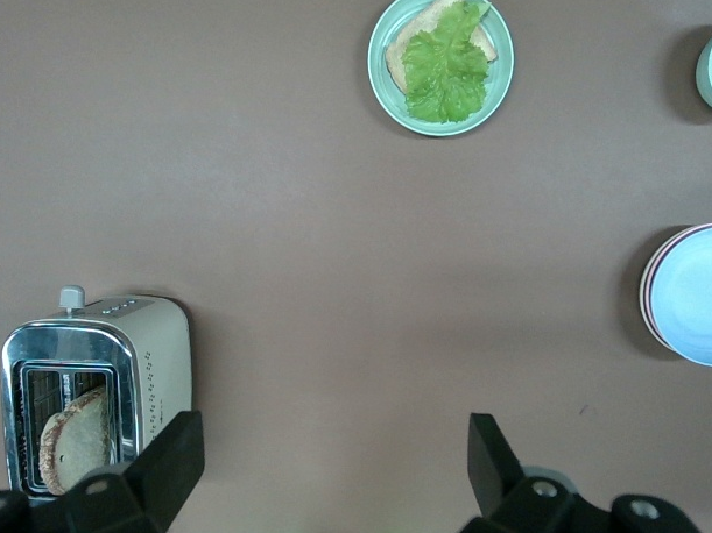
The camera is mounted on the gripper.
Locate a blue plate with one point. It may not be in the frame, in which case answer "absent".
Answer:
(x=700, y=297)
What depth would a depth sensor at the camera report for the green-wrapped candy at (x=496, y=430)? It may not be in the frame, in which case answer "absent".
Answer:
absent
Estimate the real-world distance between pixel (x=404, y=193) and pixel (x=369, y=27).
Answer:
about 0.233 m
